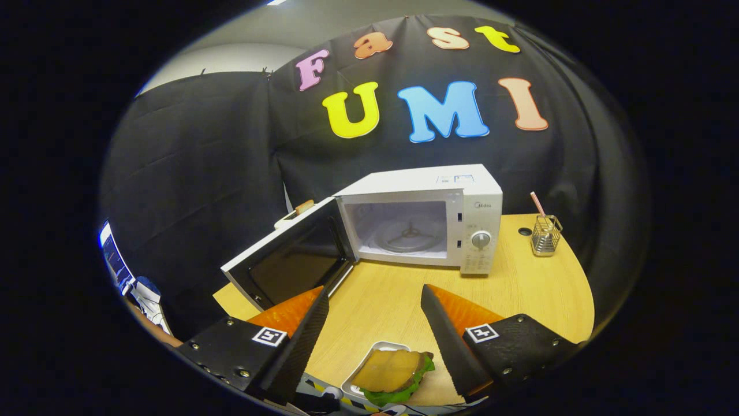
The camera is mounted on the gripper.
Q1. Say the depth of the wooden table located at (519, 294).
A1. The depth is 287 millimetres.

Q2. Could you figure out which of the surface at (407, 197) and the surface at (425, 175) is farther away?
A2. The surface at (425, 175) is further.

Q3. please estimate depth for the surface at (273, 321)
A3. It's roughly 80 millimetres from the lens.

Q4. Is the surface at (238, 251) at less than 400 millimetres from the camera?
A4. Nope.

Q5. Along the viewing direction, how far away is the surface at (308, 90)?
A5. About 834 millimetres from the camera.

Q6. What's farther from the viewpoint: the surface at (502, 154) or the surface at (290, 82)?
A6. The surface at (290, 82) lies farther out.

